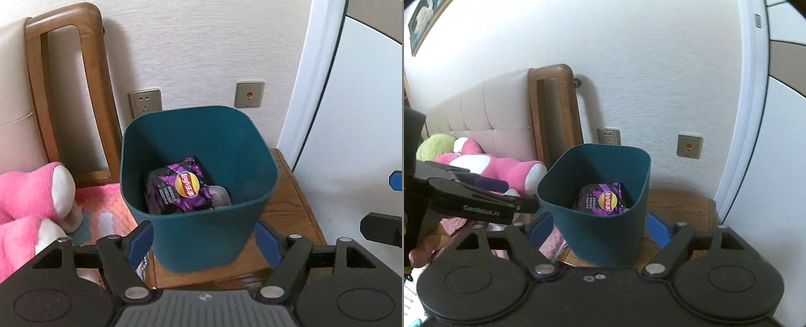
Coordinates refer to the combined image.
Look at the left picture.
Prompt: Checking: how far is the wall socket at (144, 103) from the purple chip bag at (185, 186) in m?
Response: 0.282

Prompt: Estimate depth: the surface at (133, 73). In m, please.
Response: 0.533

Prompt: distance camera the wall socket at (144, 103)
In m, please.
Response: 0.602

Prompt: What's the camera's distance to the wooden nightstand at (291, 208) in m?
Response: 0.615

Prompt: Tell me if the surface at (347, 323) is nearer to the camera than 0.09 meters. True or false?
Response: True.

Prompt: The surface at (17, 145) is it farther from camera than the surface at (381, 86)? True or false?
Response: True.

